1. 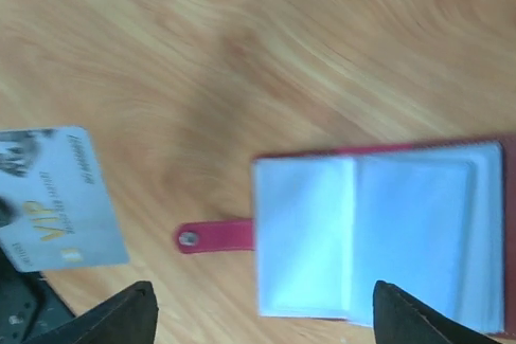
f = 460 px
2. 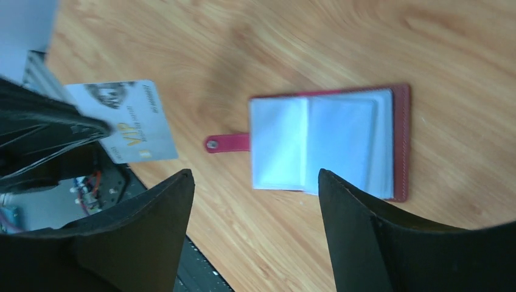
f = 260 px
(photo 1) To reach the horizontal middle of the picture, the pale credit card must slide right.
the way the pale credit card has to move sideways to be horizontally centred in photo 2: right.
